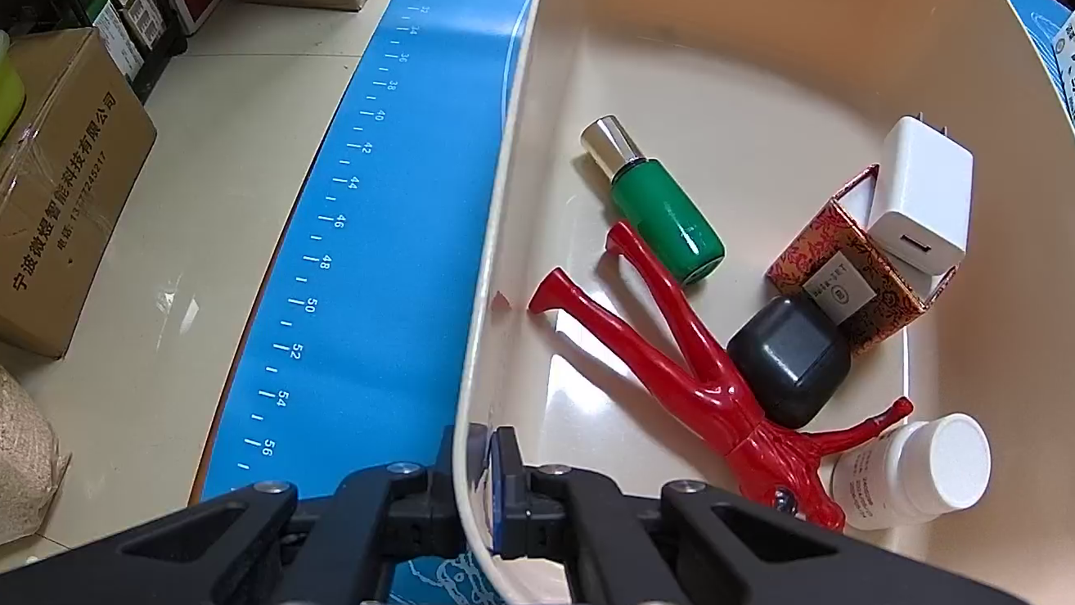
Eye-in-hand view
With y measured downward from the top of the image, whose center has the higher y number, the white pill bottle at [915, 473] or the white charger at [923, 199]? the white pill bottle
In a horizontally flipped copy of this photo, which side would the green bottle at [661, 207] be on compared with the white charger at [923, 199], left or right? right
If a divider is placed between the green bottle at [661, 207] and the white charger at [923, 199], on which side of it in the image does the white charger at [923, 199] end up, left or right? right
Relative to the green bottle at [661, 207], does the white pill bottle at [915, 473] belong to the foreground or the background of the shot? the foreground
